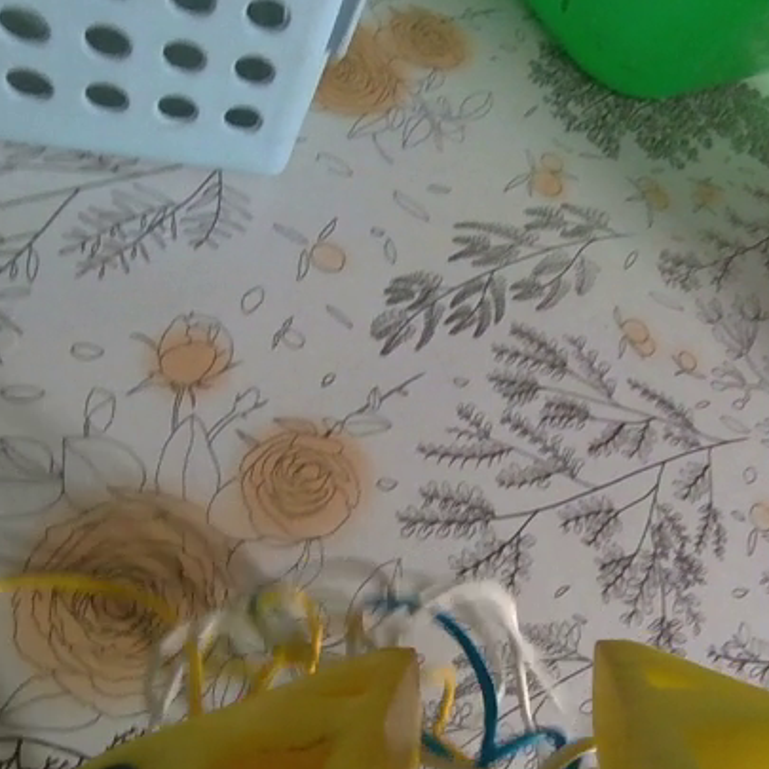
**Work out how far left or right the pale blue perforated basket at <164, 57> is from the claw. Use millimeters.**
Left: 73 millimetres

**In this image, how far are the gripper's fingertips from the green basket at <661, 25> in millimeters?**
236 millimetres

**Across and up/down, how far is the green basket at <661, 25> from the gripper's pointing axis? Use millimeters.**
Right: 55 millimetres / up: 81 millimetres

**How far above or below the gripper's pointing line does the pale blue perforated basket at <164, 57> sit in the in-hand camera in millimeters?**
Up: 71 millimetres

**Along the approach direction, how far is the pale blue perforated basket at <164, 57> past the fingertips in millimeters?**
105 millimetres

